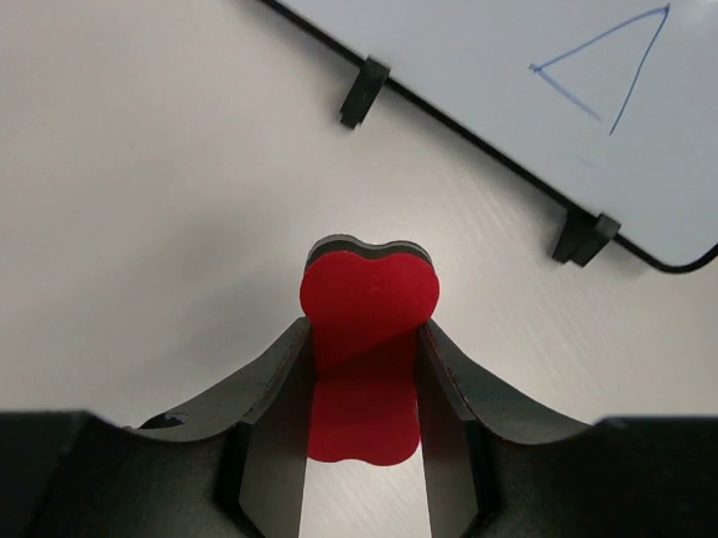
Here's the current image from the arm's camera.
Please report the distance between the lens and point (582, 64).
Looking through the camera, point (582, 64) is about 0.270 m away.

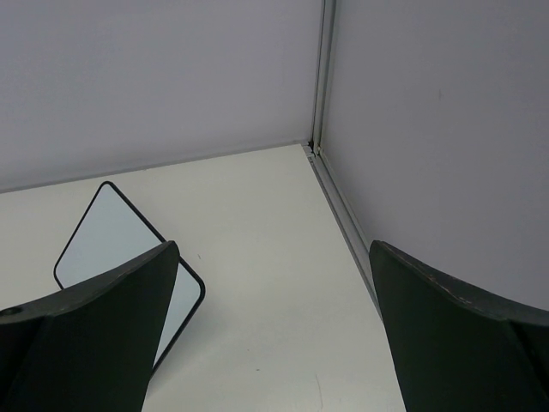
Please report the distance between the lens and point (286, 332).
Looking through the camera, point (286, 332) is about 0.555 m away.

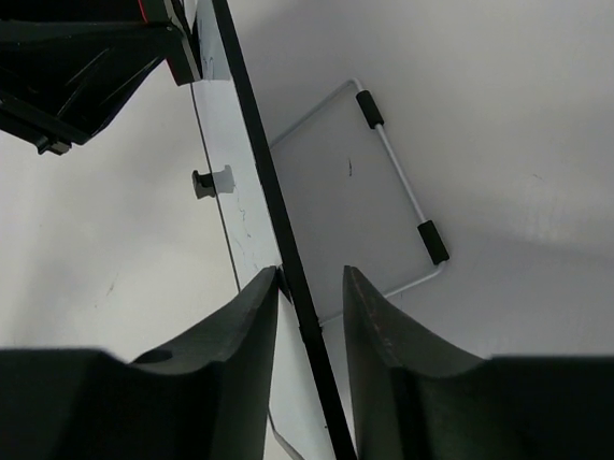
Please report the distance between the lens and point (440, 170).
Looking through the camera, point (440, 170) is about 0.258 m away.

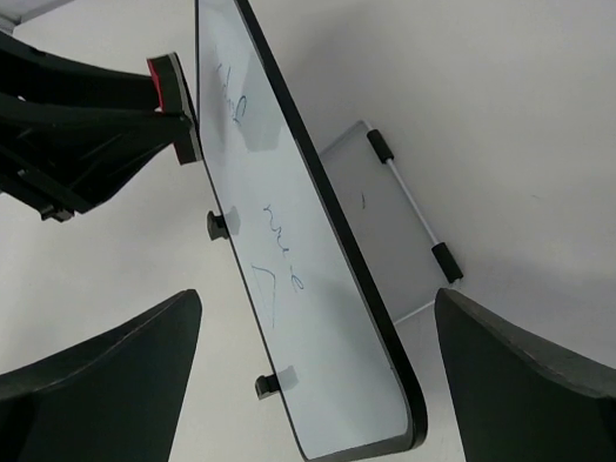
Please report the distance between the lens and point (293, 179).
Looking through the camera, point (293, 179) is about 0.206 m away.

